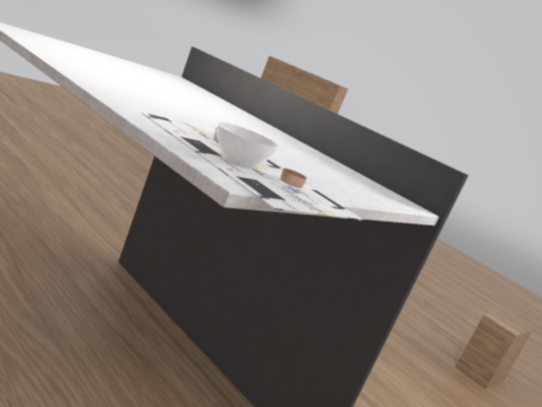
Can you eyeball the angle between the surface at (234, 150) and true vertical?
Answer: 32 degrees
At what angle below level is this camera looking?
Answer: 14 degrees
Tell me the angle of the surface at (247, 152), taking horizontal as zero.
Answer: 63 degrees
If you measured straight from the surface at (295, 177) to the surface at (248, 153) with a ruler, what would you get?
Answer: 0.112 m
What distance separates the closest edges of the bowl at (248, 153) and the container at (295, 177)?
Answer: 0.035 m
